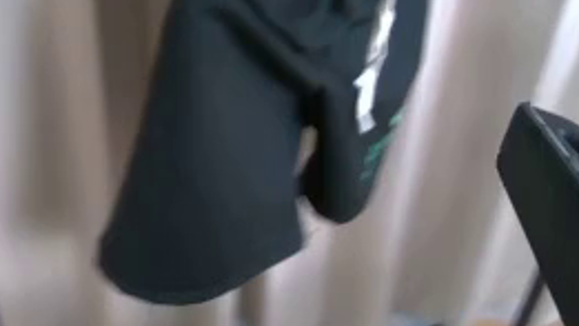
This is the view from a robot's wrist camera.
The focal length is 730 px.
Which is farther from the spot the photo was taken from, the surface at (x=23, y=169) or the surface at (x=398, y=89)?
the surface at (x=23, y=169)
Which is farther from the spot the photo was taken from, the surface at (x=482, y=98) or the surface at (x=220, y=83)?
the surface at (x=482, y=98)
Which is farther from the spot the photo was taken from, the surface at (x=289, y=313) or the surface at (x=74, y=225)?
the surface at (x=289, y=313)
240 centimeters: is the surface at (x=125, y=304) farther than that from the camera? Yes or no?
no
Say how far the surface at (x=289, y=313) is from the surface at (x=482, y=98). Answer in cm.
52.9 centimeters
